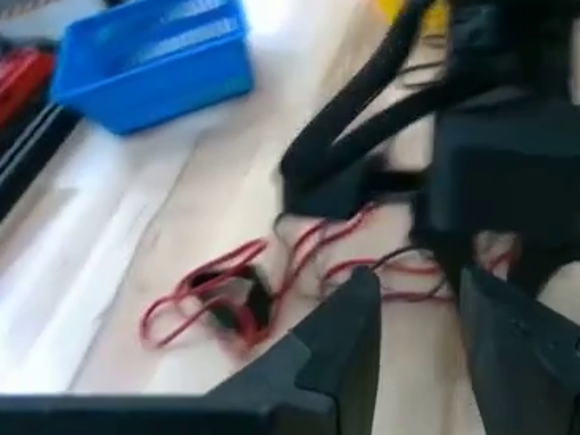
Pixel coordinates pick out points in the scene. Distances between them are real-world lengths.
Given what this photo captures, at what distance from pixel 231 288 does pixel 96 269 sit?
0.377 ft

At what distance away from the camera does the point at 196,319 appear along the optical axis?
0.315 meters

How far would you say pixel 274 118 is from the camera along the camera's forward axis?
0.406 m

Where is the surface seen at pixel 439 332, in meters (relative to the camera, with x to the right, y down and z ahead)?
(0.078, 0.060, 0.262)

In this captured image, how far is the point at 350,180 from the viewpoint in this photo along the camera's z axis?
0.213 metres

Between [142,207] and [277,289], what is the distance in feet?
0.442

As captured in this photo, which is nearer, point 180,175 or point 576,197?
point 576,197

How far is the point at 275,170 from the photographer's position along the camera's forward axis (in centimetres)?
36.9

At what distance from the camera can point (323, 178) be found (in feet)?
0.706

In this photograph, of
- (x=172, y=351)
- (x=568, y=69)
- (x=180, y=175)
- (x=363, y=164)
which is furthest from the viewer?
(x=180, y=175)

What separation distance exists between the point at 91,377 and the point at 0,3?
3.192m

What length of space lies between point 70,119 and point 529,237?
16.66 inches

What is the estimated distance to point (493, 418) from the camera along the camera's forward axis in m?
0.082

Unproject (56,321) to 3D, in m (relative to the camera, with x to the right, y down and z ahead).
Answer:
(-0.142, 0.064, 0.347)

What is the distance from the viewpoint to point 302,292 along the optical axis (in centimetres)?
30.1

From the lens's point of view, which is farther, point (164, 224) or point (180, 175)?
point (180, 175)

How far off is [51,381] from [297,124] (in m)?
0.227

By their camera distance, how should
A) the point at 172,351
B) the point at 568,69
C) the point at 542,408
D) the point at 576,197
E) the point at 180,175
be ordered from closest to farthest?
the point at 542,408, the point at 576,197, the point at 568,69, the point at 172,351, the point at 180,175

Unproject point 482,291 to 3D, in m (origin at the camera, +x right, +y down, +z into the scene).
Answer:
(0.034, 0.013, 0.088)

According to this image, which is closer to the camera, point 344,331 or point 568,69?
point 344,331

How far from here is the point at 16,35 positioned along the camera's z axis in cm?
264.0

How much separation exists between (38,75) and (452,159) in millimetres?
1699

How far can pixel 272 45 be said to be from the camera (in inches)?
18.47
